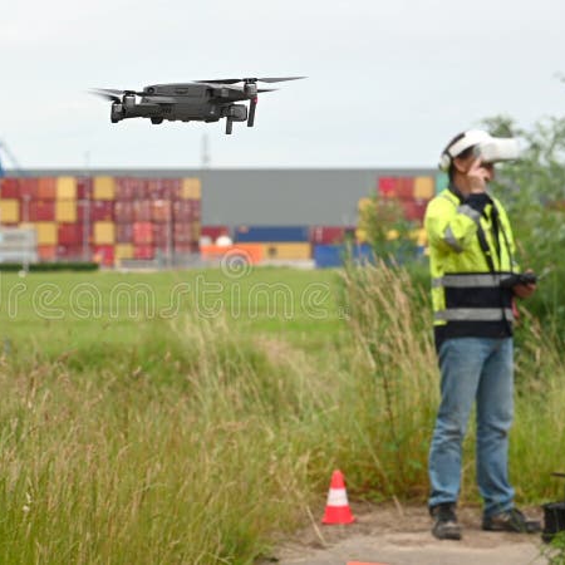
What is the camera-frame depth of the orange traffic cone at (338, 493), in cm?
727.7
